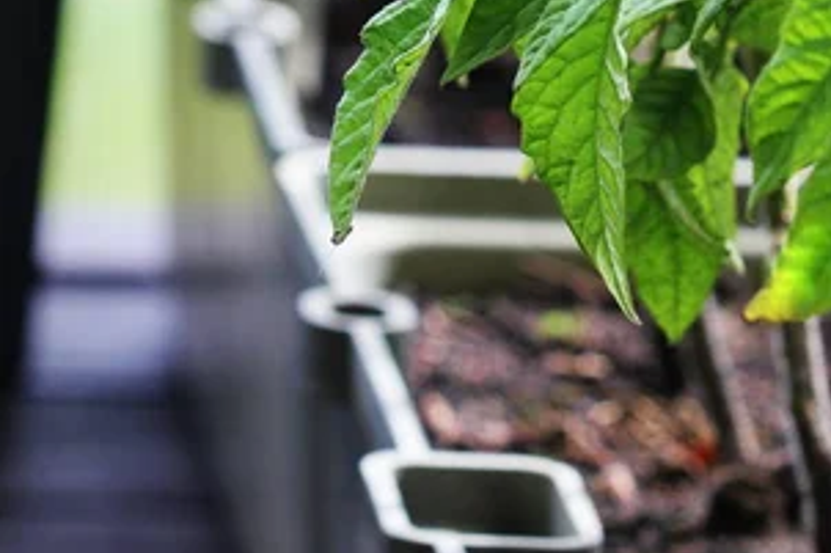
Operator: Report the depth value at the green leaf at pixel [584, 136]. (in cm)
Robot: approx. 103.2cm
